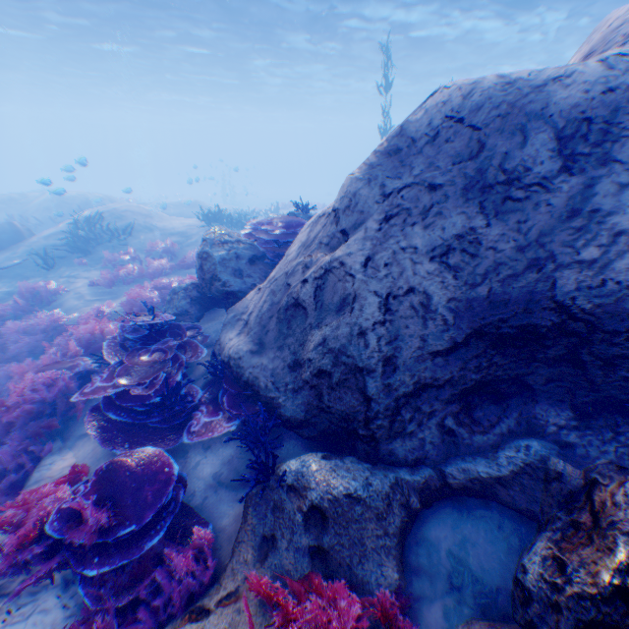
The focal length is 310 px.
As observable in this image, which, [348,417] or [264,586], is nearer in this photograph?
[264,586]

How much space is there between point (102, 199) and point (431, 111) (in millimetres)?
23766

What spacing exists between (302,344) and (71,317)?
8.65m

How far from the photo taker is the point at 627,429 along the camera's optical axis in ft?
10.6

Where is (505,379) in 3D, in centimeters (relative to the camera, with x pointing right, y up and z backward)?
(223, -76, -368)

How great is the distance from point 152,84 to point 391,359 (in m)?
44.9

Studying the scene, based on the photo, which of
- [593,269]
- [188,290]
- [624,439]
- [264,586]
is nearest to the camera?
[264,586]

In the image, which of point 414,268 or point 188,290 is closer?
point 414,268

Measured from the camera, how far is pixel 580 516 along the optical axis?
7.50 ft

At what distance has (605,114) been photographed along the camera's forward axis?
327 cm

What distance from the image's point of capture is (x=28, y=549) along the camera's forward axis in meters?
2.95

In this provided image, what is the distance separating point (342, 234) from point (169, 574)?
4242mm

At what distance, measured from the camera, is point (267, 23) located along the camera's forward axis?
62.0 ft

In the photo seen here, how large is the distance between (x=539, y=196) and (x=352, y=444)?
3467 mm

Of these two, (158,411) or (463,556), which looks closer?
(463,556)

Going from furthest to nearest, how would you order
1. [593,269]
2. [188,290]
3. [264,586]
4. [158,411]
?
1. [188,290]
2. [158,411]
3. [593,269]
4. [264,586]

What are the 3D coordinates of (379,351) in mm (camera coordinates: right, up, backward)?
(728, -410, -3502)

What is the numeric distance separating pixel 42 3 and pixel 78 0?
223 cm

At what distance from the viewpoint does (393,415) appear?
3574mm

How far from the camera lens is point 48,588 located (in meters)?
3.36

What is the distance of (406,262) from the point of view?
366 centimetres

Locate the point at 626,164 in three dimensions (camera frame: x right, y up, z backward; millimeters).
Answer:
(3077, 1478, -3102)

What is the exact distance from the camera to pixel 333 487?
318 centimetres
